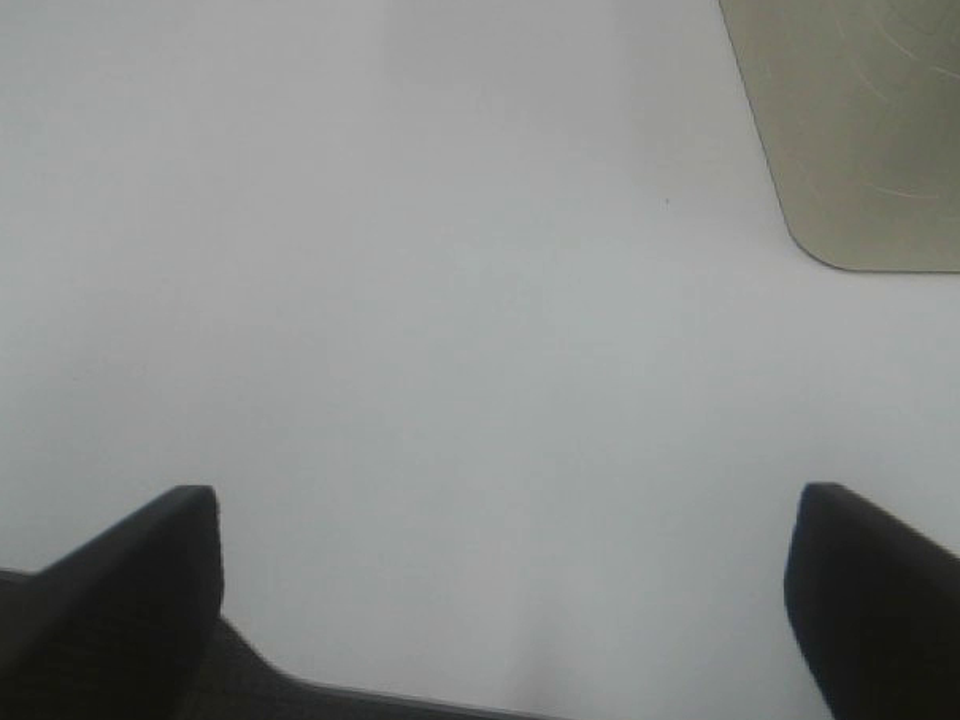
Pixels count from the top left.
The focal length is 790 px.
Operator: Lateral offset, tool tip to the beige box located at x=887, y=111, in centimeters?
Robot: 16.7 right
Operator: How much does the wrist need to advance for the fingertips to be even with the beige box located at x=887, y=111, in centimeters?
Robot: 24.5
